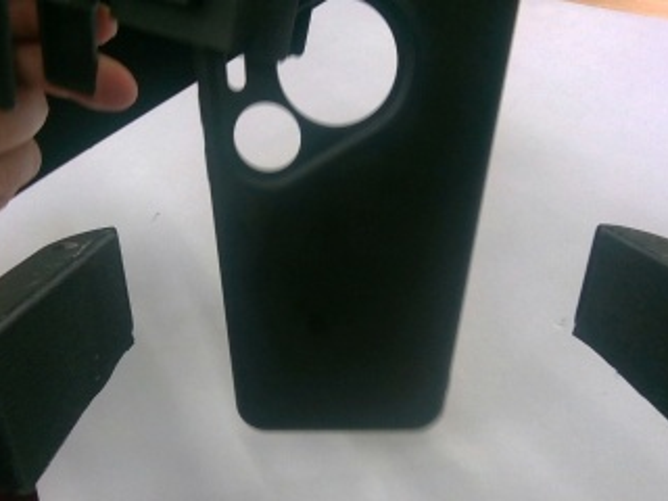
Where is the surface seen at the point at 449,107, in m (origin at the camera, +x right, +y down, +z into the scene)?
(0.031, -0.038, 0.121)

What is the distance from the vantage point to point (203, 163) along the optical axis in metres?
0.37

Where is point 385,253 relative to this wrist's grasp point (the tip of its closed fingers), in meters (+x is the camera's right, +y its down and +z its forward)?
(0.010, -0.005, 0.030)

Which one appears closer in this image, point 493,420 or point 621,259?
point 621,259

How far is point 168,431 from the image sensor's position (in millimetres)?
228

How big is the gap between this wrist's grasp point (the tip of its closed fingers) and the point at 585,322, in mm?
50

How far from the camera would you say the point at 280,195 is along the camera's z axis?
5.29 inches

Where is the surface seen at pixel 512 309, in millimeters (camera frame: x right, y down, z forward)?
(87, 29, 223)

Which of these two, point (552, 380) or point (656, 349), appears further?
point (552, 380)

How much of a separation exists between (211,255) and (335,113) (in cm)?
15.2

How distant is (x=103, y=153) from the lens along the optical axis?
41.6cm

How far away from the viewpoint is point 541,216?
0.25 meters

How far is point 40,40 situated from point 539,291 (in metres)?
0.23

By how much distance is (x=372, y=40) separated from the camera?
41.7 centimetres

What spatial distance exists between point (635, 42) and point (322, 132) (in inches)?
12.46

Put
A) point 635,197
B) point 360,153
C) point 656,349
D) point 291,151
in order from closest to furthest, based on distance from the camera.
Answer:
1. point 656,349
2. point 360,153
3. point 635,197
4. point 291,151

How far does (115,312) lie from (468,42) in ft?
0.34

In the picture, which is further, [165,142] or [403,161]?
[165,142]

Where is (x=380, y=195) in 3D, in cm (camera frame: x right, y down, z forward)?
(1.3, -1.6, 13.2)

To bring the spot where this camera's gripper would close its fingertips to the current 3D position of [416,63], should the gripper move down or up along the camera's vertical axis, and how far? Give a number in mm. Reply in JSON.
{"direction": "up", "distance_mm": 55}

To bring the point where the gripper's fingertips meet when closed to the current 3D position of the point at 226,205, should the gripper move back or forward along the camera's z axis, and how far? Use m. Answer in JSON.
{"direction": "forward", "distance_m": 0.026}

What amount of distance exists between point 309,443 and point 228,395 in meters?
0.05

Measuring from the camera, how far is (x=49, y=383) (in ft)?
0.21

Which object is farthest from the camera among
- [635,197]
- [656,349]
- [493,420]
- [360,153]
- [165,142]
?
[165,142]

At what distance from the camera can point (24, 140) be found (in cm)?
15.6

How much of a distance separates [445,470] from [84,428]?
0.19 metres

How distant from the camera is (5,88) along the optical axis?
0.13 metres
